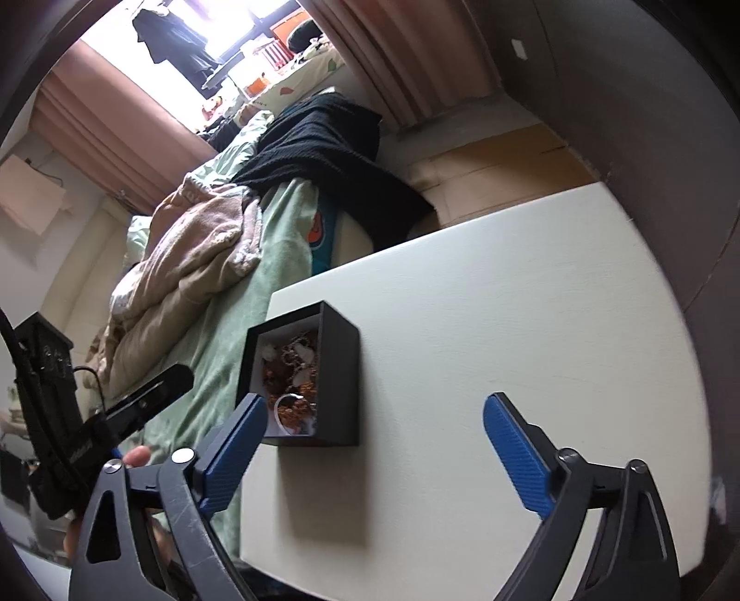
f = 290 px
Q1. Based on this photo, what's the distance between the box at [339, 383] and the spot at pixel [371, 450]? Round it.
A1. 0.06 metres

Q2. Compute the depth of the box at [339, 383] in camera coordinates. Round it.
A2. 0.22 metres

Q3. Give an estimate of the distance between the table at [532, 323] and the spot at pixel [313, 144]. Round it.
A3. 0.69 metres

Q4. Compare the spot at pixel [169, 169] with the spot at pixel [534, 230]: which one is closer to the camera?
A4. The spot at pixel [534, 230]

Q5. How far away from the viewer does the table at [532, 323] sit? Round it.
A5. 0.19 metres

